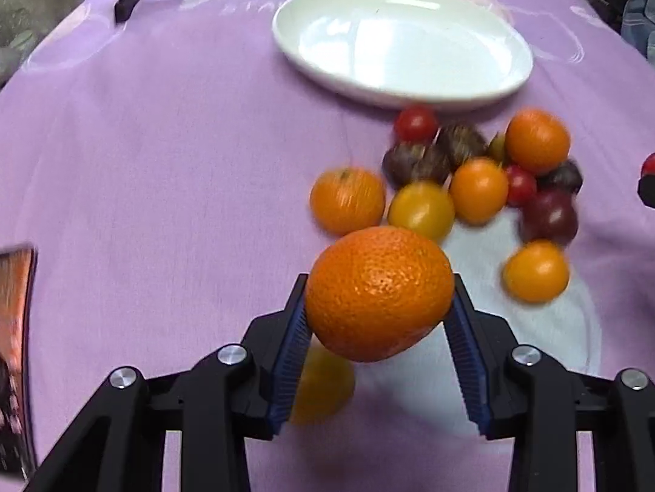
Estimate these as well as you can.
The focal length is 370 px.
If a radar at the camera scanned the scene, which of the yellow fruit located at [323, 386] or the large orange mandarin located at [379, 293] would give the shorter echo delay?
the large orange mandarin
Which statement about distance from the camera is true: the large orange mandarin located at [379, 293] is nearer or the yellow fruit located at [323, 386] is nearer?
the large orange mandarin is nearer
